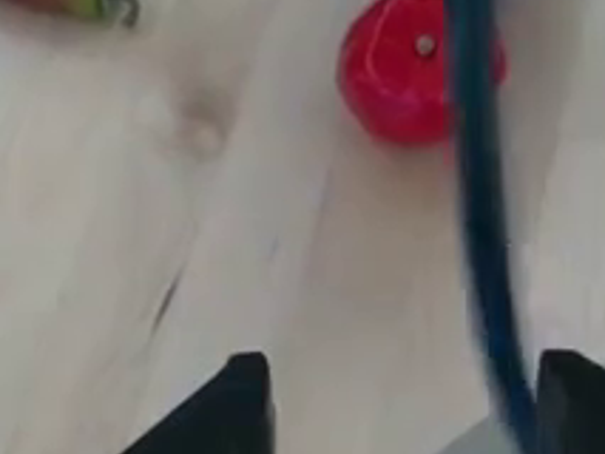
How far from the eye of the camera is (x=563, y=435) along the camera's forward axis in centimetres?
8.3

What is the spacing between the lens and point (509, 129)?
16.46 inches

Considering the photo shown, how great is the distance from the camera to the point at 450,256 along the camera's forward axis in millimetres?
398

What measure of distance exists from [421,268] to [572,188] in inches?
3.06

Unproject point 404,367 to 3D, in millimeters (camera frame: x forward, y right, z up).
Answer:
(383, 43, -59)

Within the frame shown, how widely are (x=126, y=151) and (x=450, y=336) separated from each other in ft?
0.548

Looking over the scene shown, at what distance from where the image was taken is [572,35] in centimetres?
43.4

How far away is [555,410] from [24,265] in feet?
1.140

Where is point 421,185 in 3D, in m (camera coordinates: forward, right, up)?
(0.410, 0.053, 0.018)

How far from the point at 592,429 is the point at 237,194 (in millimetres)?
332

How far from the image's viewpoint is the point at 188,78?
431 millimetres

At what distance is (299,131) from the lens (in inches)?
16.56

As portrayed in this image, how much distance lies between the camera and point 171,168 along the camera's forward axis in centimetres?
41.6

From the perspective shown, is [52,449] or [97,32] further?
[97,32]

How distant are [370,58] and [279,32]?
0.080 metres

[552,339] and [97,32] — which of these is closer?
[552,339]

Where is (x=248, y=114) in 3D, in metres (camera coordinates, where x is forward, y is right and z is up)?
(0.424, -0.025, 0.052)

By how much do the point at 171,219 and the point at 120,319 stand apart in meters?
0.049

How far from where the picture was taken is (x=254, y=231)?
15.94 inches

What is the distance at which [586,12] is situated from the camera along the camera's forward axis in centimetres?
43.8
